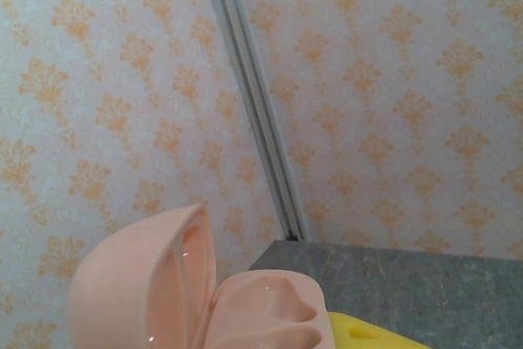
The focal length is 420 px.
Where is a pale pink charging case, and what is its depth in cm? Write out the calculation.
Location: (246, 348)
Edge pixels: (69, 319), (328, 319)
Size in the image = 328 - 69 = 259 px
Physical size ≈ 4.1 cm
Distance = focal length · physical size / size in the image = 420 · 4.1 / 259 = 6.6 cm
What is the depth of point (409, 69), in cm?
60.4
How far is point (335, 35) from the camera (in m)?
0.64
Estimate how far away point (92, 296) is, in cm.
5.3
